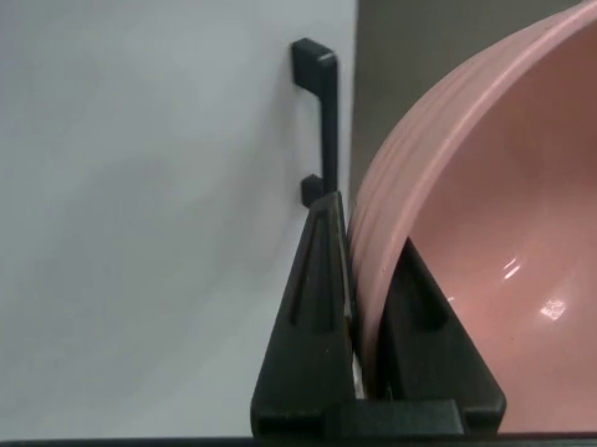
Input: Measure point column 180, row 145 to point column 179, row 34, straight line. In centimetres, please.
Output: about 4.7 centimetres
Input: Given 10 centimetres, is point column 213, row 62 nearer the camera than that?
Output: no
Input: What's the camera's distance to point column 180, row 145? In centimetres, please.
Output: about 18.6 centimetres
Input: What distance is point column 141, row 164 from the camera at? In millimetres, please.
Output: about 178 millimetres
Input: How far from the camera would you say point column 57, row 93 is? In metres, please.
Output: about 0.142 metres
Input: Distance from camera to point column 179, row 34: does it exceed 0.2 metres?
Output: no
